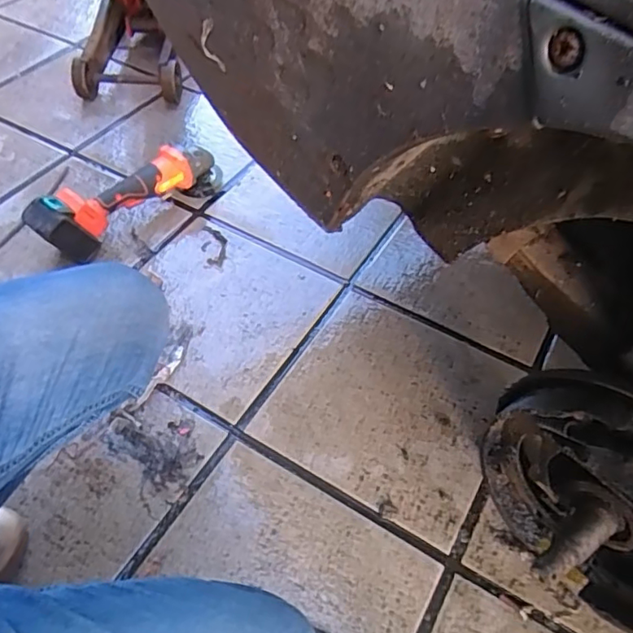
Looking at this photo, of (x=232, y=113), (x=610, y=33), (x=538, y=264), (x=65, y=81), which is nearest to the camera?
(x=610, y=33)

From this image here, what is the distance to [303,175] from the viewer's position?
0.513m

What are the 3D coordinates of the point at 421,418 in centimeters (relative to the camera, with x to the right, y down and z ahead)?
(15.2, 14.7, 81.7)

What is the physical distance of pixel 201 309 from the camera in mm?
926

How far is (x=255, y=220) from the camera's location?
1066mm

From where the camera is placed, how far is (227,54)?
497mm

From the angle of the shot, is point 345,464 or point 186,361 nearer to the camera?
point 345,464

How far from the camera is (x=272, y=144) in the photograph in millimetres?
531

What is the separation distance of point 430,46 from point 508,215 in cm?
19.0

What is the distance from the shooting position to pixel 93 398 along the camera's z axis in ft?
1.807

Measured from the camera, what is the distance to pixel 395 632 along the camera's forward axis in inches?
25.51

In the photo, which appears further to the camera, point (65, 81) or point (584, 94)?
point (65, 81)

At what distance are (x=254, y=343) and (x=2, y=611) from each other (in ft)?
1.731

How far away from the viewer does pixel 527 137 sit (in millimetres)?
424

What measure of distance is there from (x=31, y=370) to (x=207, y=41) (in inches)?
13.16

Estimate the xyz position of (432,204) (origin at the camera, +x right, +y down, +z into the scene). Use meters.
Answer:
(0.110, -0.106, 0.538)

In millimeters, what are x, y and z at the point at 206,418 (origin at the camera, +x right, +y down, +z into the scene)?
(-157, 146, 808)

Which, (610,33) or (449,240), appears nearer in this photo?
(610,33)

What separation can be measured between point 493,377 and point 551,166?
50.0 centimetres

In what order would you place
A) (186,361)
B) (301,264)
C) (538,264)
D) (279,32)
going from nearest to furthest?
(279,32) → (538,264) → (186,361) → (301,264)

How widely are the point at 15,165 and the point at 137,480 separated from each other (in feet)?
2.479

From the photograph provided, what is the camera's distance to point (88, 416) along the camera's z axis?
56.7 cm

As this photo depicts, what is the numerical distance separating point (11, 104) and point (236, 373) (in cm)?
89.1
